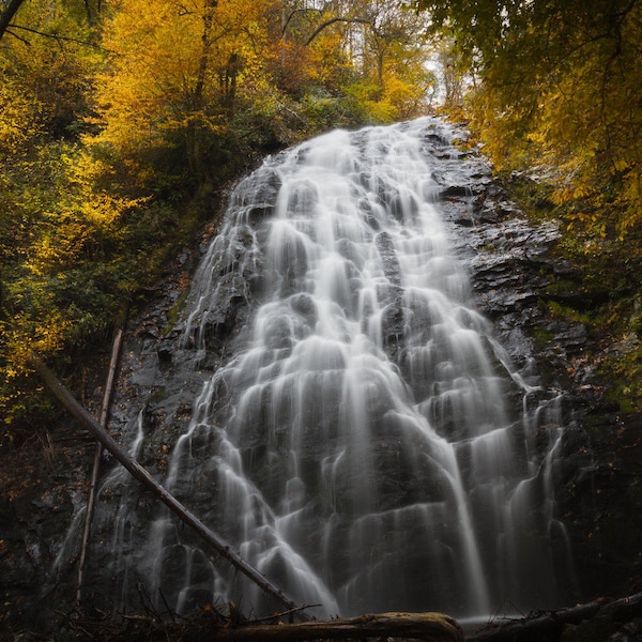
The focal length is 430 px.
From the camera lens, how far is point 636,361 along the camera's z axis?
6031mm

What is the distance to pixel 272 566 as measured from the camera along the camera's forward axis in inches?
218

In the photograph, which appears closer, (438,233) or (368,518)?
(368,518)

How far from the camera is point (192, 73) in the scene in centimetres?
1065

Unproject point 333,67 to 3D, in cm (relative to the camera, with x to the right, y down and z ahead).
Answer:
(64, -1307, 2231)

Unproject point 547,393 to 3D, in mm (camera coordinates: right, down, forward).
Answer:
(3259, 1040, 6223)

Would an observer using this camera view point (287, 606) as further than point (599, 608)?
Yes

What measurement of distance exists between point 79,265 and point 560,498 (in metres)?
9.99

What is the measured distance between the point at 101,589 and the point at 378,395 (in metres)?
4.61

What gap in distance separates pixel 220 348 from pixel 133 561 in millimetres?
3701

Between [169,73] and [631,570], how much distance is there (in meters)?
12.5

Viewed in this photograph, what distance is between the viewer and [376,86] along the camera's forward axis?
21.6m

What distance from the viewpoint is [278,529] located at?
5855 mm

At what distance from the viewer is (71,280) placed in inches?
355

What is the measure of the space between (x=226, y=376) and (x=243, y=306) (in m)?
1.80

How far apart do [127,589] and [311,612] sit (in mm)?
2448

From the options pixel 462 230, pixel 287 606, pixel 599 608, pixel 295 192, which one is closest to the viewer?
pixel 599 608

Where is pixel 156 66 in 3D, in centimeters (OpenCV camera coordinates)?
(-392, -606, 1030)

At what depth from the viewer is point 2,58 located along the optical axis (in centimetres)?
1323

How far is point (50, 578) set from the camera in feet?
19.1

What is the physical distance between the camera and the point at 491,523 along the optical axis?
17.7 feet

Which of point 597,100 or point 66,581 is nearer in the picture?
point 597,100

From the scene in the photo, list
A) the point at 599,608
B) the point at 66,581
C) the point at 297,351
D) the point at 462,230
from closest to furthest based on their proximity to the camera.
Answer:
1. the point at 599,608
2. the point at 66,581
3. the point at 297,351
4. the point at 462,230
